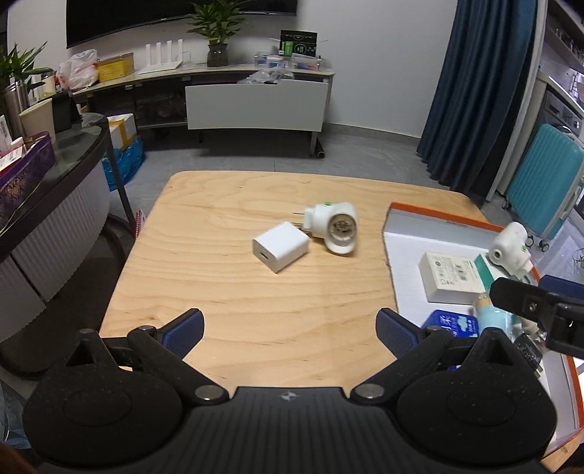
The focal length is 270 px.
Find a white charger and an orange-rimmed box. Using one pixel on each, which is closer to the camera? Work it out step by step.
White charger: pixel (280, 251), depth ≈ 28.2 cm
Orange-rimmed box: pixel (437, 217), depth ≈ 33.2 cm
Depths: 28.2 < 33.2
Closer: white charger
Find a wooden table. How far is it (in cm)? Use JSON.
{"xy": [226, 291], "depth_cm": 27.1}
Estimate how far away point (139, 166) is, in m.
1.14
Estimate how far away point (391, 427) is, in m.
0.05
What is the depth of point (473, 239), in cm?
34.5
